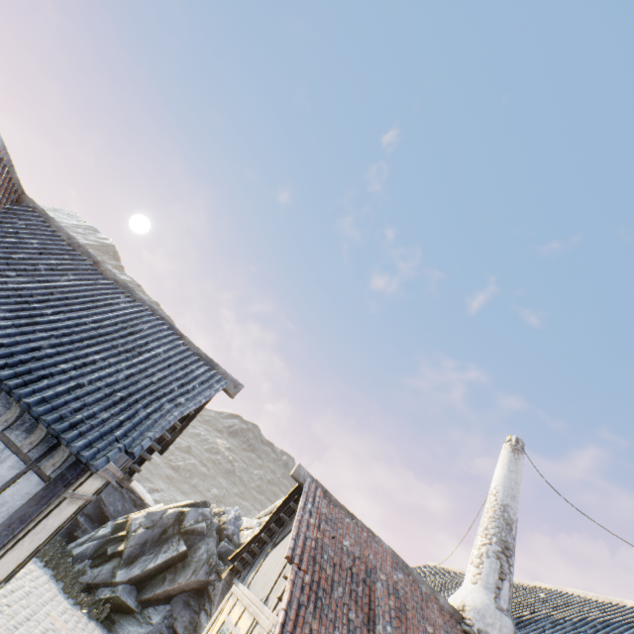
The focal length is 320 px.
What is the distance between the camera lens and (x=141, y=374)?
21.0ft

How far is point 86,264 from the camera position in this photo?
8062 millimetres

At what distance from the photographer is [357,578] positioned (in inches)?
278

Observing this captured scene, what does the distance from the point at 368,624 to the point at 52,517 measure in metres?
6.32

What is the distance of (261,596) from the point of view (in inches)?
267

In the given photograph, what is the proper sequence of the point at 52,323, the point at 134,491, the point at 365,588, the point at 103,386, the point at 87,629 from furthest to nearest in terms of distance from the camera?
the point at 134,491
the point at 87,629
the point at 365,588
the point at 52,323
the point at 103,386

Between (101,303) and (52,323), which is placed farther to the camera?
(101,303)

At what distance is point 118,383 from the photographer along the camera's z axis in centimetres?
586

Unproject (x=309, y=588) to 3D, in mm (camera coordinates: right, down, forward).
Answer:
(-140, 5127, 5977)

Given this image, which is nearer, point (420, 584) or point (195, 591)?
point (420, 584)

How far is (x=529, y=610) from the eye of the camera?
9461 millimetres

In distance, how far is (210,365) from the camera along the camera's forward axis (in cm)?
820

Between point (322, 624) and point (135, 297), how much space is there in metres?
8.13

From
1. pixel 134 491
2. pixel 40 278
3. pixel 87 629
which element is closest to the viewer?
pixel 40 278

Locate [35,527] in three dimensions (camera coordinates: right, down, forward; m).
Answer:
(-4.34, 3.25, 4.89)

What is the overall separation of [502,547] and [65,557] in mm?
14877

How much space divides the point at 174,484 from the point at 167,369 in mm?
56768

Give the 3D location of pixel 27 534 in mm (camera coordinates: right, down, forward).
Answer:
(-4406, 3306, 4820)

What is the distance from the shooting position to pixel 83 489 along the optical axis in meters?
5.86

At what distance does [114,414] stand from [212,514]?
12.1 meters

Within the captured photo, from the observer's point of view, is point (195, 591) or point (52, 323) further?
point (195, 591)

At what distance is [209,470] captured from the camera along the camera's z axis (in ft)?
232

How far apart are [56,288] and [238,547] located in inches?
494
